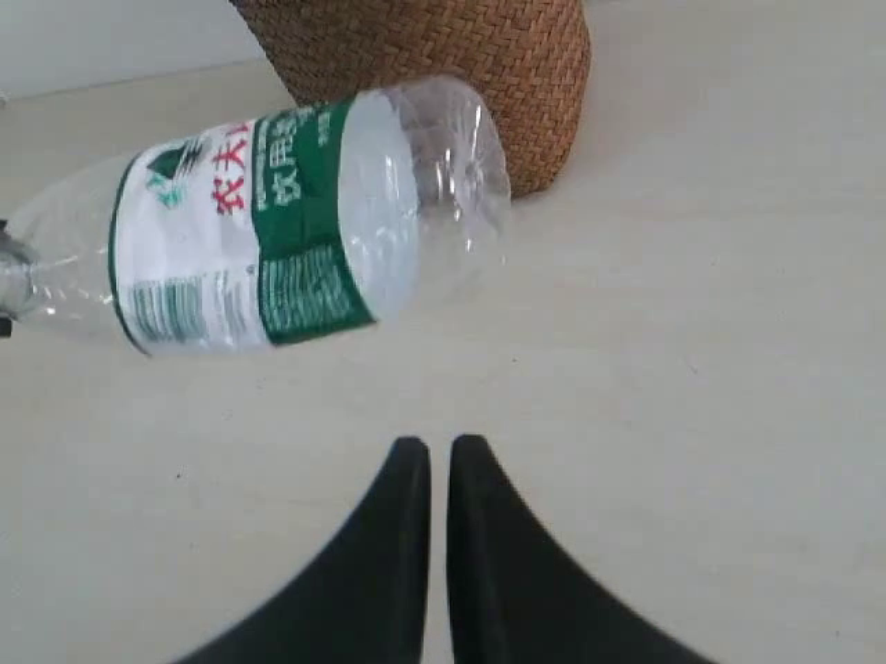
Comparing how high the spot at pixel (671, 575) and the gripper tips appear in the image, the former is lower.
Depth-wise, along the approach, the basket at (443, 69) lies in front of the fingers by 309 mm.
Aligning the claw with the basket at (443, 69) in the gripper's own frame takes 6 mm to the right and 61 mm up.
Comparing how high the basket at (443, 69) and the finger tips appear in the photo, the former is higher.
